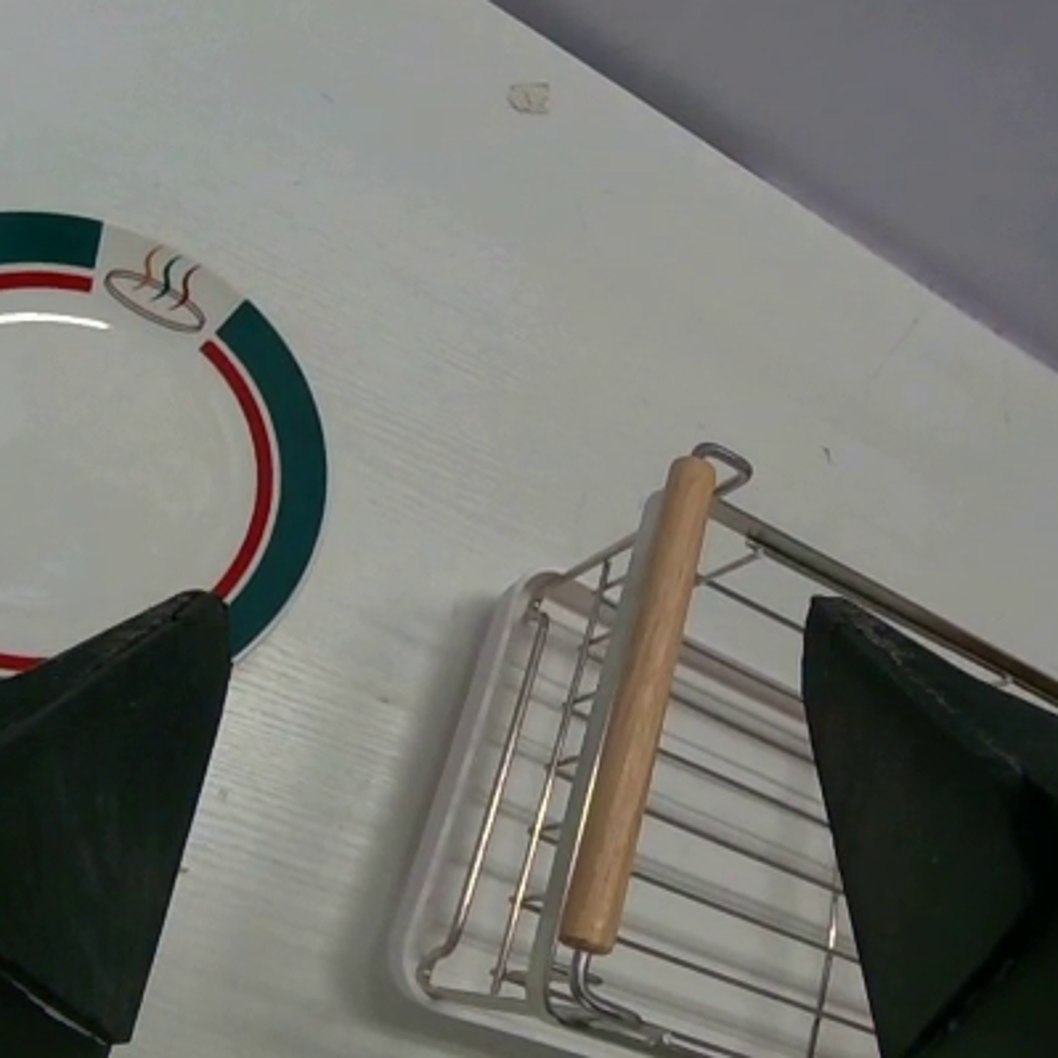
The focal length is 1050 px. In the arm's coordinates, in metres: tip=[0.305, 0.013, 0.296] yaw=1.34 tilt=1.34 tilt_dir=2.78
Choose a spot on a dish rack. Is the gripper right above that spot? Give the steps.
Dish rack: pixel (576, 828)
Going straight down, the gripper lands at: (159, 827)
Error right in the picture ≈ 0.079 m
Error up in the picture ≈ -0.012 m
Picture right, in the arm's axes = (cos(yaw), sin(yaw)) = (cos(1.34), sin(1.34)) = (0.229, 0.973)
Picture up, in the arm's axes = (-sin(yaw), cos(yaw)) = (-0.973, 0.229)
Move = error right × picture right + error up × picture up = 0.079 × (0.229, 0.973) + (-0.012) × (-0.973, 0.229) = (0.030, 0.074) m
Target = tip + move = (0.305, 0.013) + (0.030, 0.074) = (0.335, 0.087) m
Distance to move = √(0.030² + 0.074²) = 0.080 m
Lined up (within 0.02 m)? 0.080 ≥ 0.02, so no
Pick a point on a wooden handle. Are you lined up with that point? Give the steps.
Wooden handle: pixel (600, 881)
Going straight down, the gripper lands at: (159, 827)
Error right in the picture ≈ 0.079 m
Error up in the picture ≈ -0.026 m
Picture right, in the arm's axes = (cos(yaw), sin(yaw)) = (cos(1.34), sin(1.34)) = (0.229, 0.973)
Picture up, in the arm's axes = (-sin(yaw), cos(yaw)) = (-0.973, 0.229)
Move = error right × picture right + error up × picture up = 0.079 × (0.229, 0.973) + (-0.026) × (-0.973, 0.229) = (0.043, 0.071) m
Target = tip + move = (0.305, 0.013) + (0.043, 0.071) = (0.348, 0.084) m
Distance to move = √(0.043² + 0.071²) = 0.083 m
Lined up (within 0.02 m)? 0.083 ≥ 0.02, so no
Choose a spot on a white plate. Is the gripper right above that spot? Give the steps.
White plate: pixel (17, 425)
Going straight down, the gripper lands at: (159, 827)
Error right in the picture ≈ -0.075 m
Error up in the picture ≈ 0.141 m
Picture right, in the arm's axes = (cos(yaw), sin(yaw)) = (cos(1.34), sin(1.34)) = (0.229, 0.973)
Picture up, in the arm's axes = (-sin(yaw), cos(yaw)) = (-0.973, 0.229)
Move = error right × picture right + error up × picture up = -0.075 × (0.229, 0.973) + 0.141 × (-0.973, 0.229) = (-0.154, -0.041) m
Target = tip + move = (0.305, 0.013) + (-0.154, -0.041) = (0.151, -0.028) m
Distance to move = √((-0.154)² + (-0.041)²) = 0.159 m
Lined up (within 0.02 m)? 0.159 ≥ 0.02, so no
